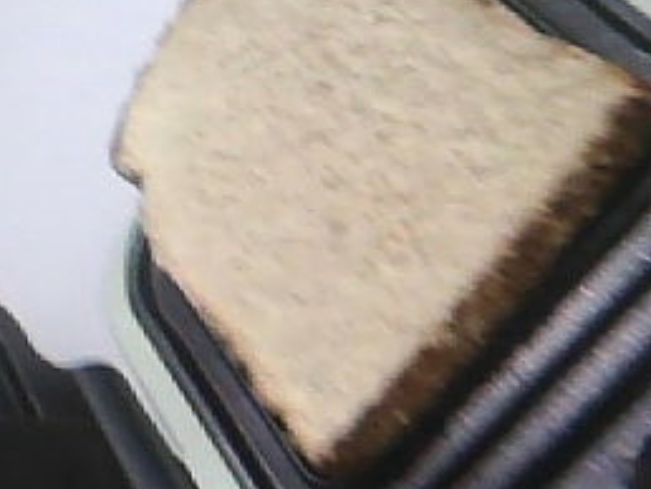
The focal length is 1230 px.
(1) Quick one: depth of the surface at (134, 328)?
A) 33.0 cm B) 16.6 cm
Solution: A)
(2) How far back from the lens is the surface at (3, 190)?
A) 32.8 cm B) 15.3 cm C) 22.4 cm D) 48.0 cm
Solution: D)
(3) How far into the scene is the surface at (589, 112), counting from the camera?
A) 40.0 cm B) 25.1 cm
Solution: B)
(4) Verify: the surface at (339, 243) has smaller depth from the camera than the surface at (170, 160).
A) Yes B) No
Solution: A)
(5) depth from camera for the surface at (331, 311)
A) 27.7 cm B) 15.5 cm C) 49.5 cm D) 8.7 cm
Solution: A)
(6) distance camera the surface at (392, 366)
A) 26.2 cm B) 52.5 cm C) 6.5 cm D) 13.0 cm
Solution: A)
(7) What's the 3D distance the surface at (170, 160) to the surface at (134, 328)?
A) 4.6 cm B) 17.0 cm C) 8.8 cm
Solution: A)
